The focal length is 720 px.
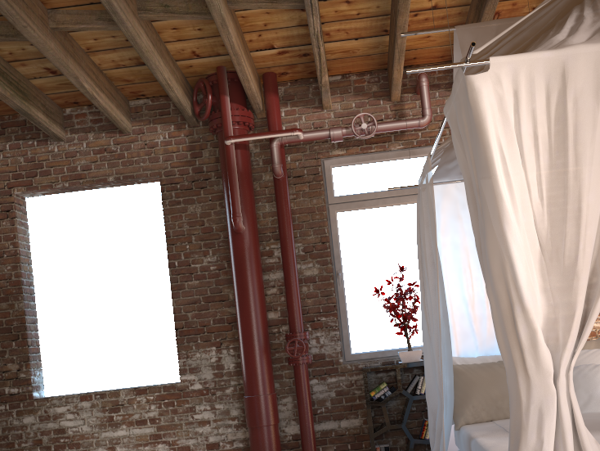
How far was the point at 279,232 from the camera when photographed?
6087 millimetres

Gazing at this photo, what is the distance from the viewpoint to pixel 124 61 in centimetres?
585

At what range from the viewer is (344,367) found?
6072mm

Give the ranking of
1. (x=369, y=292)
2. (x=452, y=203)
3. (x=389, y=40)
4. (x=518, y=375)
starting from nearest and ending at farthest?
(x=518, y=375) → (x=452, y=203) → (x=389, y=40) → (x=369, y=292)

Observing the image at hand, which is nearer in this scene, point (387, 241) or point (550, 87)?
point (550, 87)

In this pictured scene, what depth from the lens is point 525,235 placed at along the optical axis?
8.68 ft

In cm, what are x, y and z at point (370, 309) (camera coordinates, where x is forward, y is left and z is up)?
(622, -62, -73)

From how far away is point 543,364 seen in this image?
2543mm

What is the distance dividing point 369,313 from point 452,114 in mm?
3268

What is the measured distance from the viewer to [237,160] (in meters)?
6.11

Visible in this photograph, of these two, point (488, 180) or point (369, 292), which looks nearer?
point (488, 180)

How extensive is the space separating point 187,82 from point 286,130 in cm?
103

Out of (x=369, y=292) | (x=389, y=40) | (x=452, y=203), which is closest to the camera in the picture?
(x=452, y=203)

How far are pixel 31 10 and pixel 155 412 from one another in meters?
3.27

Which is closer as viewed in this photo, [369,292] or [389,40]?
[389,40]

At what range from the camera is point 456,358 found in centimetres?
475

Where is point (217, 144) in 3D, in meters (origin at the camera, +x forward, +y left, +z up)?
(6.46, 0.71, 0.69)

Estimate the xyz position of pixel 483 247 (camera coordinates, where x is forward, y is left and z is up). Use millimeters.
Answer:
(2827, -726, -86)

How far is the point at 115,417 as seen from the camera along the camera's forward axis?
619 cm

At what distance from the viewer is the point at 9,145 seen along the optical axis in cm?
663

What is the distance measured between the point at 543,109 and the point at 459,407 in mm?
2293

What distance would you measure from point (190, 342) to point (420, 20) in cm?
320

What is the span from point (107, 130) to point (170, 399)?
2.41 m
